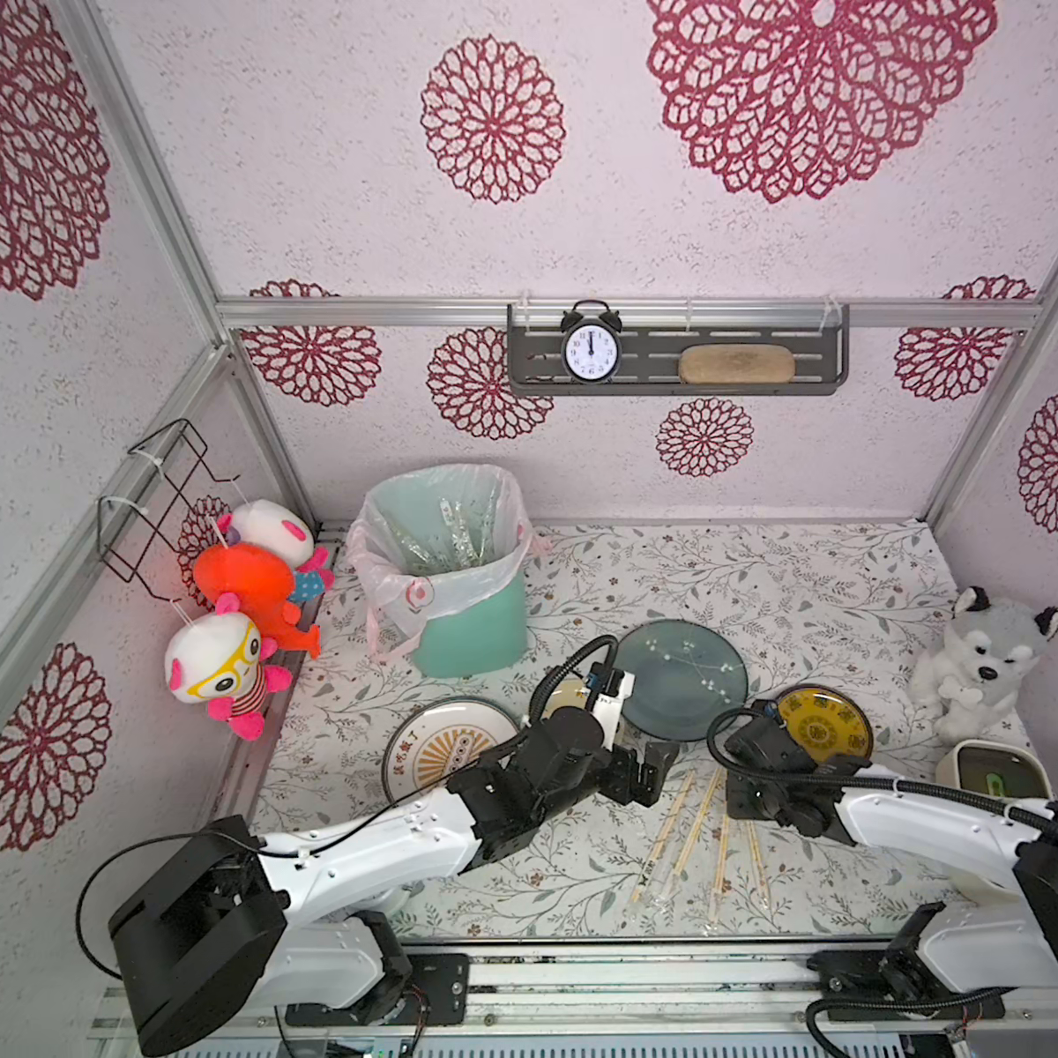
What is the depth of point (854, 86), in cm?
75.8
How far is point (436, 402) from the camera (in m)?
1.080
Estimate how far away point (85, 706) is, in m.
0.733
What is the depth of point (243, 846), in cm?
44.9
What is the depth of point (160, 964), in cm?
42.5
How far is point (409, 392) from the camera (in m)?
1.064
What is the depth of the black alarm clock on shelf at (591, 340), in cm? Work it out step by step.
Edge pixels: (591, 298), (591, 383)
Physical span ≈ 12.2 cm
Span in pixels = 383 - 298 = 85 px
Focal length ≈ 660 px
Depth = focal length * physical span / span in pixels = 660 * 12.2 / 85 = 94.7 cm
